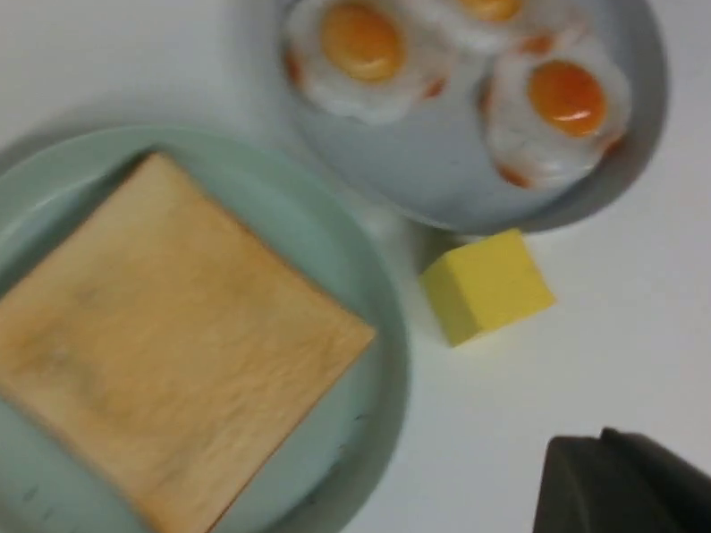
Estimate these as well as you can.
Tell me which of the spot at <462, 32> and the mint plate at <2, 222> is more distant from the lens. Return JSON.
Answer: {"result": "spot at <462, 32>"}
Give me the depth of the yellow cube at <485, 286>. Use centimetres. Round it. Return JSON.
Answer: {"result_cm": 33}
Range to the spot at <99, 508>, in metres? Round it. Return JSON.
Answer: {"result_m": 0.30}
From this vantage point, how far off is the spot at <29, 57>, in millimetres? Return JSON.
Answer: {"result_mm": 348}
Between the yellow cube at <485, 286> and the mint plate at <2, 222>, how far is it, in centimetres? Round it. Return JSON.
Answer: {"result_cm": 19}
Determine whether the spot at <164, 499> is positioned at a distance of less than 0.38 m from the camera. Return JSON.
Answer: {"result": true}
